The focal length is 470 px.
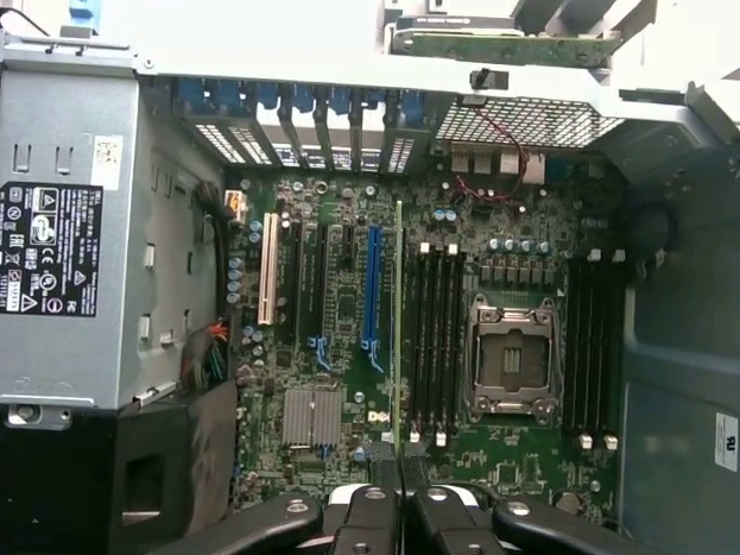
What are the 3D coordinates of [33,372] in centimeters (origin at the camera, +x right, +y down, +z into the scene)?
(-16.3, 4.6, 22.4)

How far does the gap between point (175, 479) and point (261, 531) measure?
0.200 m

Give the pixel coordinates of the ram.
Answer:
[399, 326]

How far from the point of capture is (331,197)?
1.243 ft

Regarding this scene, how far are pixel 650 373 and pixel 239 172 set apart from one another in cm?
35.1

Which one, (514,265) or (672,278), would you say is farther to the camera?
(514,265)

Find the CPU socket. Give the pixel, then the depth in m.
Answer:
(512, 361), 0.374 m

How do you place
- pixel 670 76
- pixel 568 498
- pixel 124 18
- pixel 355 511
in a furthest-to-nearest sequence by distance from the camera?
pixel 124 18 > pixel 568 498 > pixel 670 76 > pixel 355 511

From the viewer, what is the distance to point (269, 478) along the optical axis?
368mm

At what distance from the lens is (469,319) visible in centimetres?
37.3

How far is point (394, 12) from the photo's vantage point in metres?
0.379

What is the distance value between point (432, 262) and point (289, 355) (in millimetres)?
136

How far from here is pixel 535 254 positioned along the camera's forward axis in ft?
1.245

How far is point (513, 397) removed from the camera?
371mm

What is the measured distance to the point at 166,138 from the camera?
0.267 metres

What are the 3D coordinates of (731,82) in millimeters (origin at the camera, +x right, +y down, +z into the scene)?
(187, -101, 239)

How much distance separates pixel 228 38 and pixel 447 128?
213 mm

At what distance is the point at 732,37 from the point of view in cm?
41.6

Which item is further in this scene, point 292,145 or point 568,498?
point 568,498
